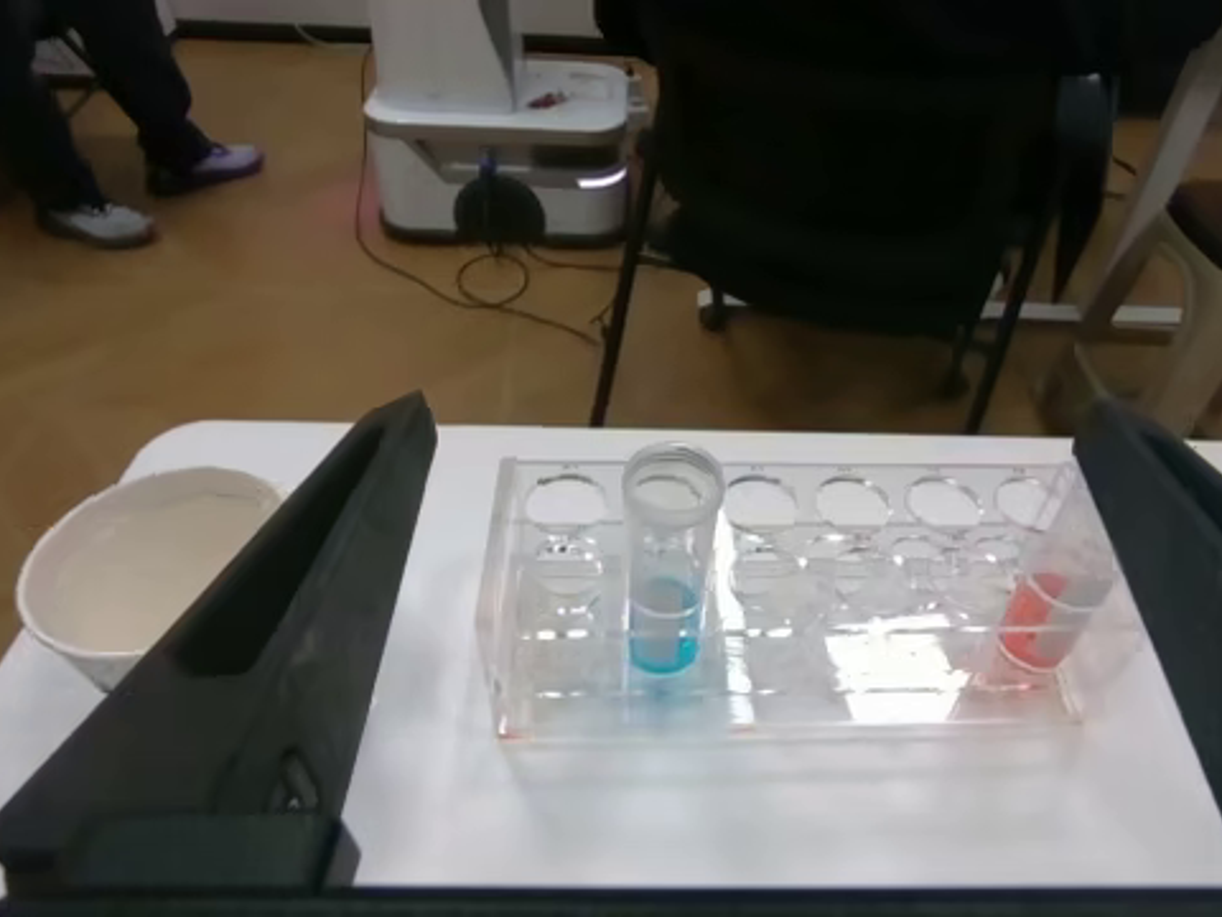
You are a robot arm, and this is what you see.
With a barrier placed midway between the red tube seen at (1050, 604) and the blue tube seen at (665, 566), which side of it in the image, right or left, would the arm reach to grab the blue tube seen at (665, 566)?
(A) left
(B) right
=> A
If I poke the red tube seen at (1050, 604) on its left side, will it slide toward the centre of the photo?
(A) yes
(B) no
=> B
